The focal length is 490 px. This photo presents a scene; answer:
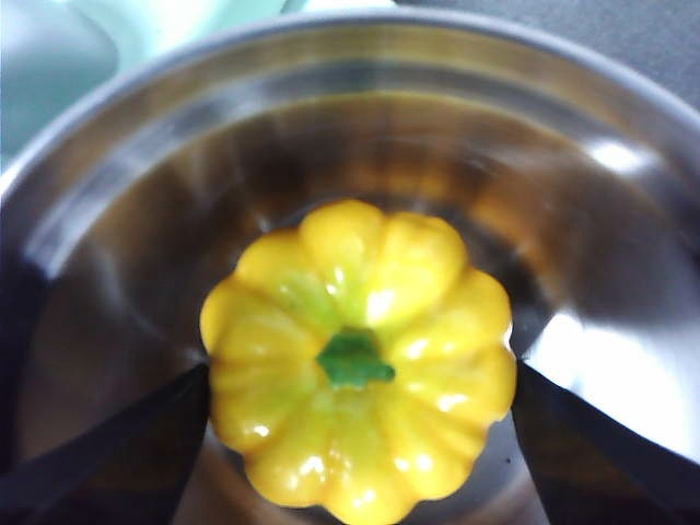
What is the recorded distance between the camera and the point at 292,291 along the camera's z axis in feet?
0.34

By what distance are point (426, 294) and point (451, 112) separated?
0.123 ft

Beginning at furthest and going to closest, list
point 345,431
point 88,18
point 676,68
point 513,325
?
point 676,68 → point 513,325 → point 88,18 → point 345,431

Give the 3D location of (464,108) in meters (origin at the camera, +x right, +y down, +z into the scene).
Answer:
(0.018, -0.026, 0.085)

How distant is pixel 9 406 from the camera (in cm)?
9.0

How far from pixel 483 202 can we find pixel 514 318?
0.04 meters

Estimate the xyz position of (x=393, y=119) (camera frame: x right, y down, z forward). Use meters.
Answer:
(0.006, -0.026, 0.090)

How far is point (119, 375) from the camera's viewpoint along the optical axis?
0.11 meters

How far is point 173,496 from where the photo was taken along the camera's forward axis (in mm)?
103

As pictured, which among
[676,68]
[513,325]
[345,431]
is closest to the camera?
[345,431]

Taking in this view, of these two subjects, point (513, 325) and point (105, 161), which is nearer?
point (105, 161)

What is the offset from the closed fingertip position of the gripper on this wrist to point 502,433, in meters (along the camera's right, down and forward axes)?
(0.045, 0.026, 0.036)

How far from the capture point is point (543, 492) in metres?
0.10

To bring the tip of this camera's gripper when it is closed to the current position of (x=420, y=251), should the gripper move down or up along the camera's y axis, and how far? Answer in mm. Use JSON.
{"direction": "up", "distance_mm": 32}

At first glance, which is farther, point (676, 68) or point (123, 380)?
point (676, 68)

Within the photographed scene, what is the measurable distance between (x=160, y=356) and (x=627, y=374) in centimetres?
11.1

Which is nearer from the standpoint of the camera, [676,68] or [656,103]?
[656,103]

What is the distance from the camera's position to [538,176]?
9.5 cm

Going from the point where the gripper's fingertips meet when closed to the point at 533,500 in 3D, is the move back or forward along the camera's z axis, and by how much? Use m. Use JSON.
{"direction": "forward", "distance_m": 0.027}

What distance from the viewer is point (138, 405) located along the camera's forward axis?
0.325ft

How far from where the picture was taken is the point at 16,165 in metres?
0.07

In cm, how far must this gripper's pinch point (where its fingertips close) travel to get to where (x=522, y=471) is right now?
7.1

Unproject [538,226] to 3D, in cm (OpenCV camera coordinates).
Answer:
(4.0, -0.8, 11.0)

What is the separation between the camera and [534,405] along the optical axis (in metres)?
0.10

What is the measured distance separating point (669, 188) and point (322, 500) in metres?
0.09

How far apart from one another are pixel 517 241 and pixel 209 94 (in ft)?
0.26

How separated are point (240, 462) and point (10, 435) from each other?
0.254ft
